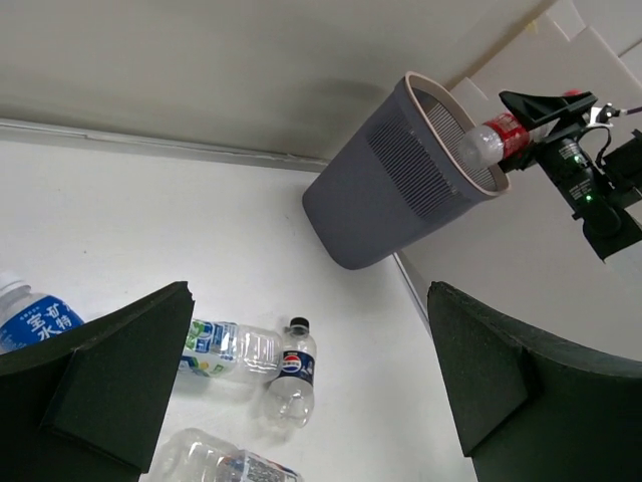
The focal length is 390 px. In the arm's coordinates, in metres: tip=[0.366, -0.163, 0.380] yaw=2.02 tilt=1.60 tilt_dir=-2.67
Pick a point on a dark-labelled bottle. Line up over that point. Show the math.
Dark-labelled bottle: pixel (292, 375)
Spot straight below the gripper: (80, 467)
Gap right in the image: about 0.197 m
Gap up in the image: about 0.125 m
Image right, in the arm's axes = (cos(yaw), sin(yaw)) = (cos(2.02), sin(2.02)) = (-0.434, 0.901)
Image up, in the arm's axes = (-sin(yaw), cos(yaw)) = (-0.901, -0.434)
Move = gap right * image right + gap up * image up = 0.197 * (-0.434, 0.901) + 0.125 * (-0.901, -0.434) = (-0.198, 0.123) m
New position = tip + move = (0.366, -0.163) + (-0.198, 0.123) = (0.168, -0.040) m
Length of the move = sqrt((-0.198)^2 + 0.123^2) = 0.233 m
Lined up to begin with (within 0.02 m)? 0.233 >= 0.02, so no
